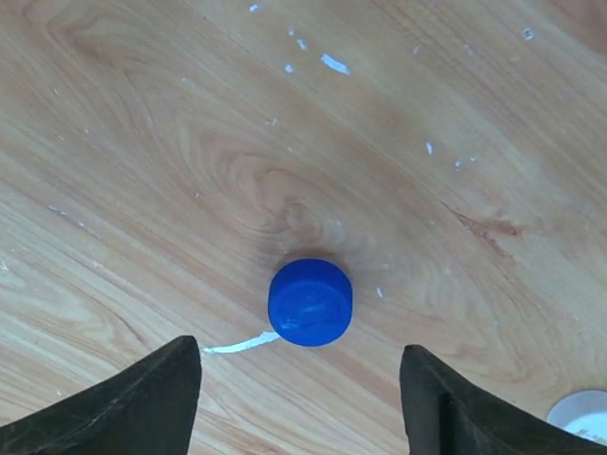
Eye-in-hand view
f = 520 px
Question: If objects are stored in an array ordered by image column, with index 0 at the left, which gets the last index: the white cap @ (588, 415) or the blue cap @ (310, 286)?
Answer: the white cap

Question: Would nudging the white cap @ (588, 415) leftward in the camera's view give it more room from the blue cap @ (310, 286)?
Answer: no

